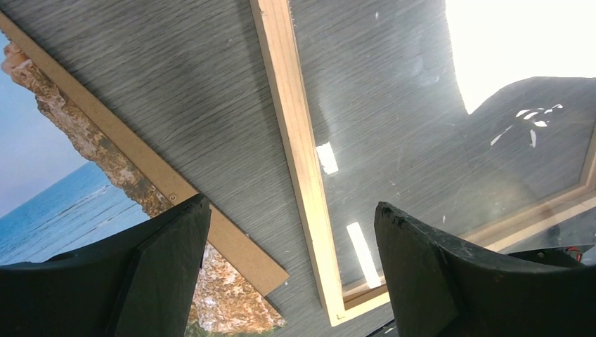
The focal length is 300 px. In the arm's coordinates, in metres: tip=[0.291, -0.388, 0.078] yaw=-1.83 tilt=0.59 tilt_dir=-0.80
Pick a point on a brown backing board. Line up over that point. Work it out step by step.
Brown backing board: pixel (257, 267)
Going straight down, the gripper lands at: (261, 163)
Offset right in the image ≈ -0.008 m
Offset up in the image ≈ -0.084 m
Image right, in the arm's axes = (cos(yaw), sin(yaw)) = (cos(-1.83), sin(-1.83)) = (-0.256, -0.967)
Image up, in the arm's axes = (-sin(yaw), cos(yaw)) = (0.967, -0.256)
Move = offset right × image right + offset up × image up = -0.008 × (-0.256, -0.967) + (-0.084) × (0.967, -0.256) = (-0.079, 0.029) m
Goal = tip + move = (0.291, -0.388) + (-0.079, 0.029) = (0.212, -0.359) m
Distance to move = √((-0.079)² + 0.029²) = 0.084 m
Lined up before moving (within 0.02 m)? 0.084 ≥ 0.02, so no
